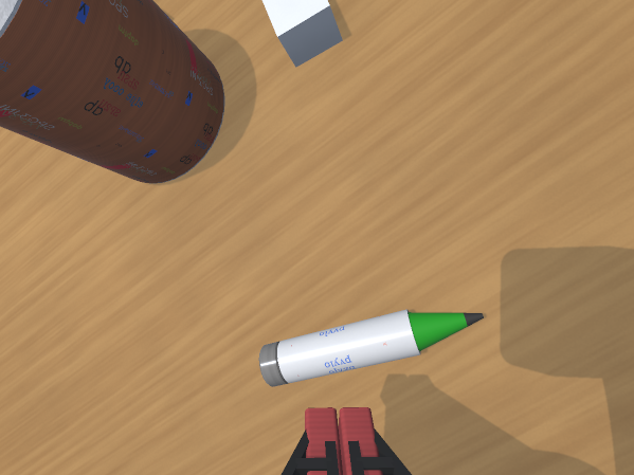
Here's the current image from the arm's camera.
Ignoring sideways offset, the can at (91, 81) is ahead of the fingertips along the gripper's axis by 7.6 centimeters.
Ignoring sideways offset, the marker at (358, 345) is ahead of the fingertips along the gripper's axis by 4.5 centimeters.
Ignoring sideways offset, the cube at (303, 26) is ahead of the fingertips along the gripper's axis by 12.9 centimeters.
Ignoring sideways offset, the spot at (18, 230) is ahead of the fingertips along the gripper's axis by 14.6 centimeters.
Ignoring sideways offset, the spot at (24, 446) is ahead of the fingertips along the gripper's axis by 6.7 centimeters.
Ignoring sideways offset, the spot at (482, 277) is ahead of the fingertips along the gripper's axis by 6.2 centimeters.
